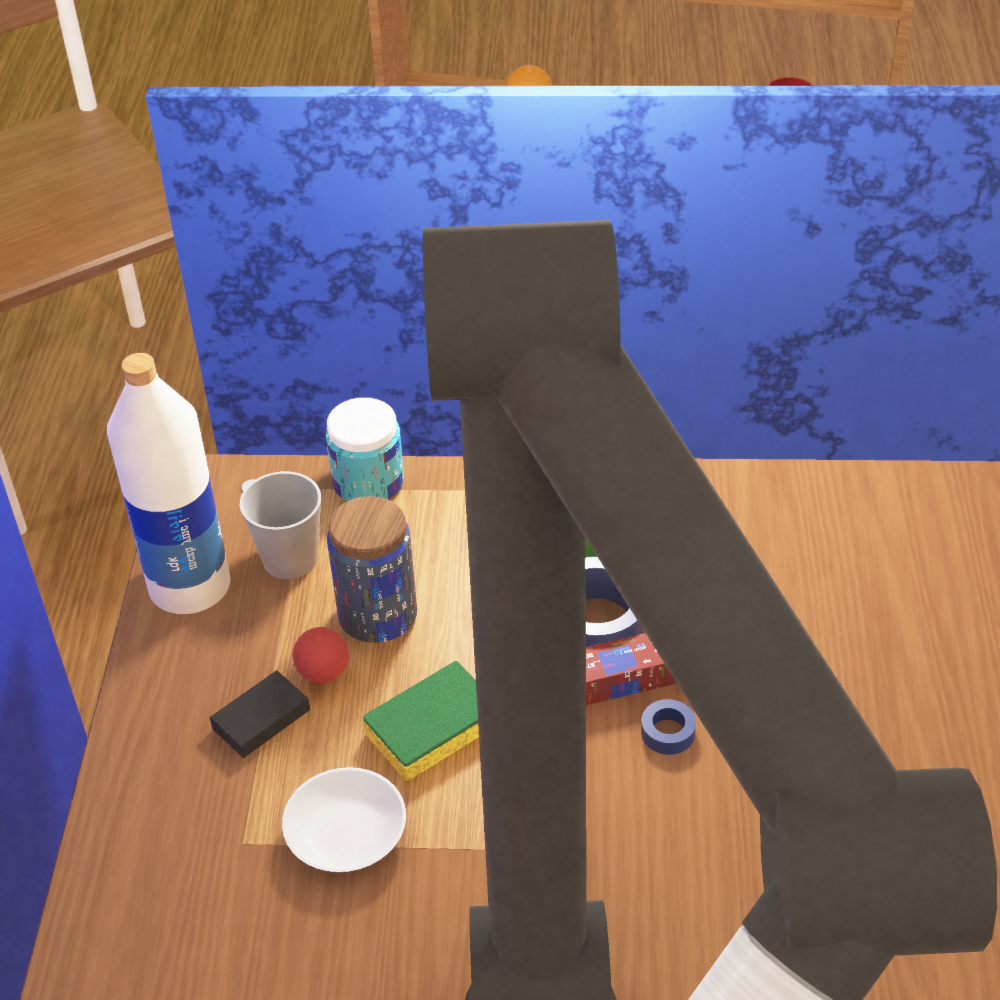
Are the camera and the bottle at 167,491 separated by more than 83 cm? Yes or no? yes
Quick one: how much further out is the spot at 378,512 than the spot at 570,981? (in centimetres) About 37 cm further away.
How far away does the box at 260,713 sit from the point where this was shot? (in centimetres) Roughly 169 cm.
Can you tell me which is farther away, the jar at 364,449 or the spot at 526,563? Farther: the jar at 364,449
What's the distance from my viewpoint to the spot at 999,405? (in centimetres) The depth is 222 cm.
Looking at this photo, what's the depth of the spot at 312,460? (in centimetres) Roughly 197 cm.
